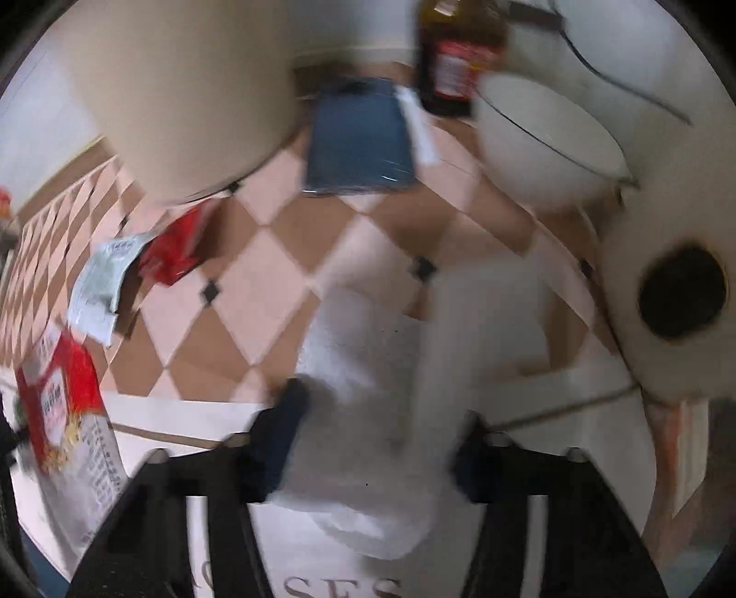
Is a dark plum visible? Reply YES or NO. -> NO
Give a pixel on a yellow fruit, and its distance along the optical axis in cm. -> Can't see any yellow fruit
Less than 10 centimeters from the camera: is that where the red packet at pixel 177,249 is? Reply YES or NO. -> NO
